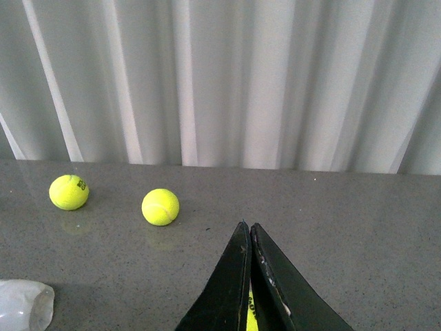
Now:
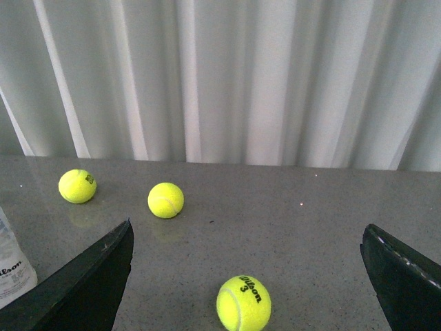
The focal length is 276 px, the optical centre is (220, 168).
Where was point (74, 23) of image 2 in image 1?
[64, 22]
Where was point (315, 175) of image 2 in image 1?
[314, 179]
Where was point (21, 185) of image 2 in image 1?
[10, 191]
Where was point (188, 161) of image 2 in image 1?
[184, 164]
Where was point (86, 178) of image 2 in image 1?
[78, 184]
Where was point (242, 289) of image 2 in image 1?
hidden
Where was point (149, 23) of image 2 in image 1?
[143, 23]
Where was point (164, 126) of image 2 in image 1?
[159, 129]
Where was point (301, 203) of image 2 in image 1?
[300, 209]
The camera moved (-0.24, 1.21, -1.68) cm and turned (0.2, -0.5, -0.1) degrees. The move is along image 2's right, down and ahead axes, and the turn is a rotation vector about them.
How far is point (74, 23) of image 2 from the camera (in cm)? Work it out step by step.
In image 1: (64, 22)
Lens distortion: small
Without the rotation = (64, 22) rotated by (-0.2, 0.5, 0.1) degrees = (68, 24)
Disparity in x = 68 - 74 = -6 px, too small to triangulate
Depth by eye: about 56.3 cm
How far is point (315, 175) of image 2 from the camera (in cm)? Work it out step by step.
In image 1: (314, 179)
Lens distortion: small
Without the rotation = (314, 179) rotated by (-0.2, 0.5, 0.1) degrees = (317, 180)
Disparity in y = 180 - 175 = 5 px, too small to triangulate
Depth by eye: about 67.9 cm
